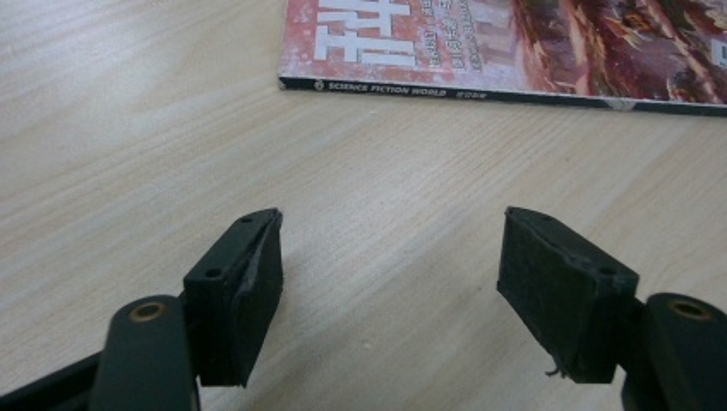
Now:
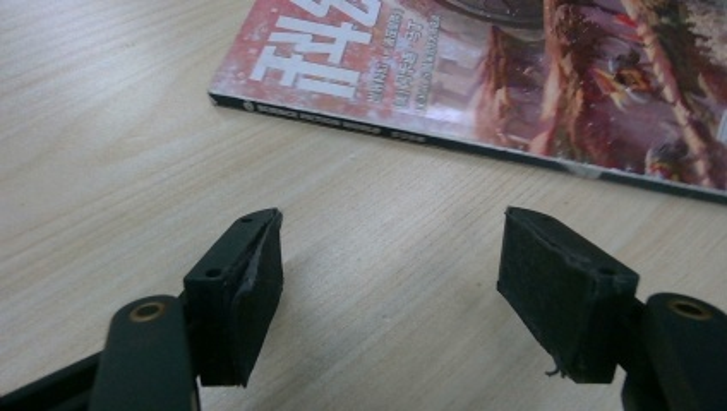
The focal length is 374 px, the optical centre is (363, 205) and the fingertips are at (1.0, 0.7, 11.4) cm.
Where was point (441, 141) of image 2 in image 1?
[502, 94]
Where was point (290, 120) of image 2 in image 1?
[358, 94]
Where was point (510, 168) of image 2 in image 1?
[546, 115]
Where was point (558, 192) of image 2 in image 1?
[569, 142]
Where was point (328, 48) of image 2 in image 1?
[376, 23]
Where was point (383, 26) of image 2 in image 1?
out of view
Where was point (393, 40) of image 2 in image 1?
[430, 9]
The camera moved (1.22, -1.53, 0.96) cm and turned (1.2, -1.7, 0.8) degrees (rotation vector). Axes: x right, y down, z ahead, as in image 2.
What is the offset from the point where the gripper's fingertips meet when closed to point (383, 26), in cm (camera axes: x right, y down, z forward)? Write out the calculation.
Same point in image 1: out of view, so can't triangulate
Estimated depth ≈ 16.4 cm
Right of the camera = (x - centre x) · depth / focal length = (383 - 363) · 16.4 / 374 = 0.9 cm
Down from the camera = (y - centre y) · depth / focal length = (26 - 205) · 16.4 / 374 = -7.8 cm
Offset = (right, down, depth) - fingertips = (0.9, -7.8, 16.4) - (1.0, 0.7, 11.4) = (-0.1, -8.5, 5.0) cm
Would the fingertips close on that exact spot? no
